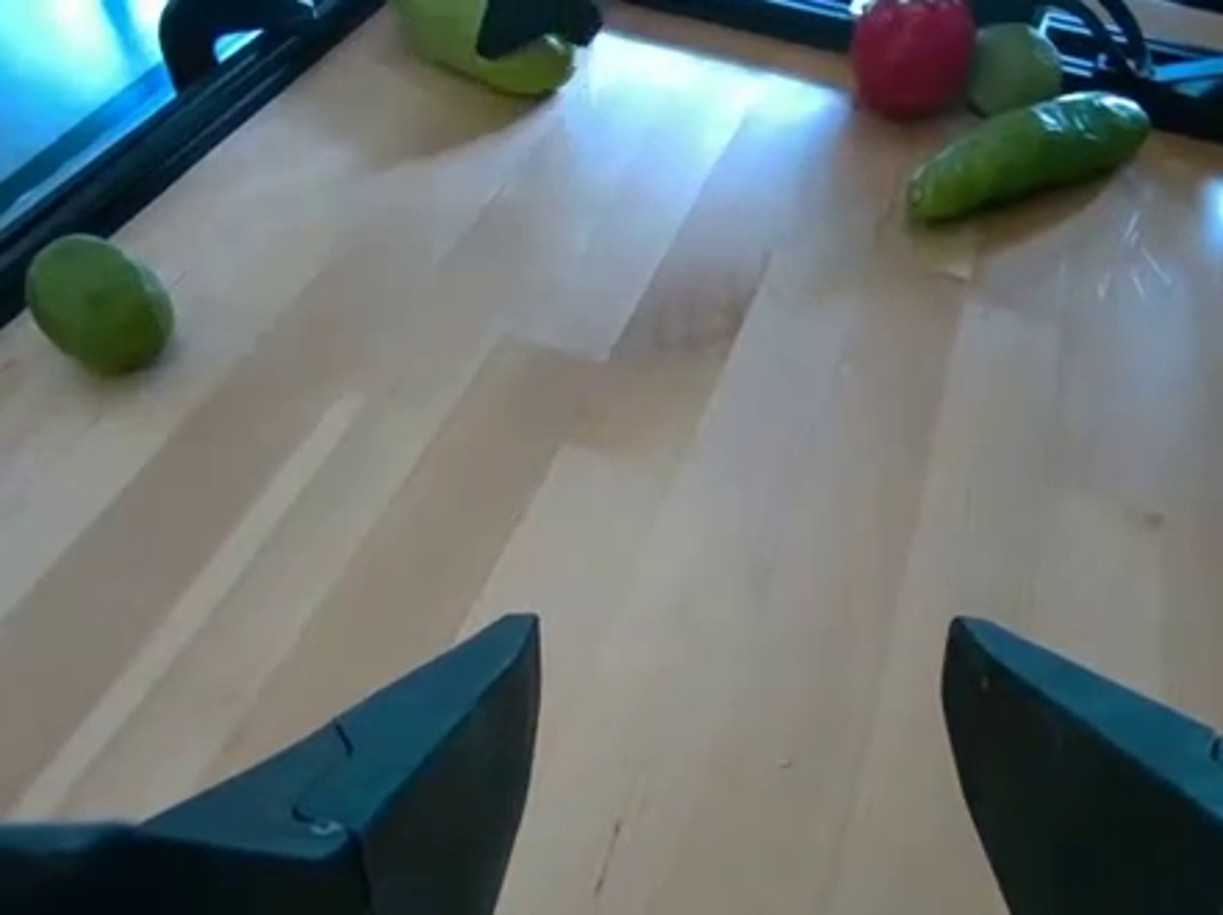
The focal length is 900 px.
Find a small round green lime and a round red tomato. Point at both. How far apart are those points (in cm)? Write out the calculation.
Small round green lime: at (95, 295), depth ≈ 34.4 cm
Round red tomato: at (911, 56), depth ≈ 49.4 cm
Offset in the image plane ≈ 39.4 cm
Depth offset = 49.4 − 34.4 = 15.0 cm
Total distance = √(offset in the image plane² + depth offset²) = √(39.4² + 15.0²) = 42.2 cm
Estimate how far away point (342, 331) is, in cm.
39.1
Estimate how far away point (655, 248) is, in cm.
44.0
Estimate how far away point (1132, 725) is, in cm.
7.6
